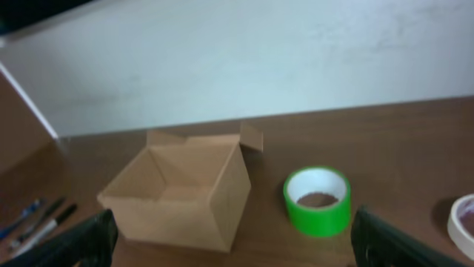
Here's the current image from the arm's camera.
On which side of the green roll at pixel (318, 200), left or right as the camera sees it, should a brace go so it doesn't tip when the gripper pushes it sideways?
right
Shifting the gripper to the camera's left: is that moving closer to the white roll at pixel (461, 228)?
no
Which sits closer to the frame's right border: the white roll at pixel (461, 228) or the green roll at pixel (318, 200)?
the white roll
